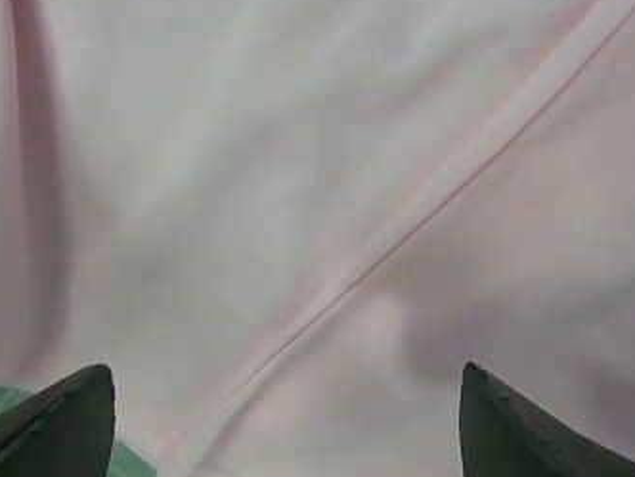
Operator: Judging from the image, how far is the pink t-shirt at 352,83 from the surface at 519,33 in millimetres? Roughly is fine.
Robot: 41 mm
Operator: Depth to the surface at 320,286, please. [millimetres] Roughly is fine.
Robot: 211 mm
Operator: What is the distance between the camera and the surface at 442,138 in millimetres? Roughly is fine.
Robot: 185 mm
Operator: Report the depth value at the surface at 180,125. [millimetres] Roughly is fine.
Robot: 212 mm
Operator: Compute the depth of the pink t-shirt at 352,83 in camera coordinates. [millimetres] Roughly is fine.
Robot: 190 mm
